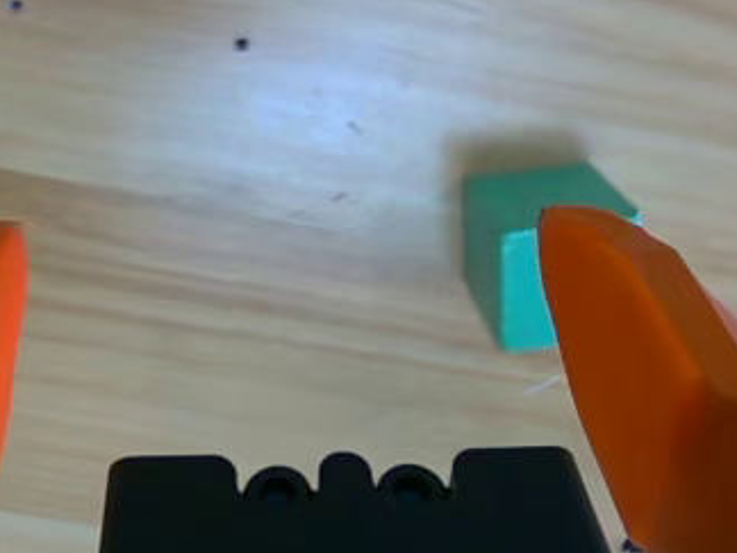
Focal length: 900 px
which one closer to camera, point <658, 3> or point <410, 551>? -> point <410, 551>
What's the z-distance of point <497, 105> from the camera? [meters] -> 0.28
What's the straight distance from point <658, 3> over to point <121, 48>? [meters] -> 0.16
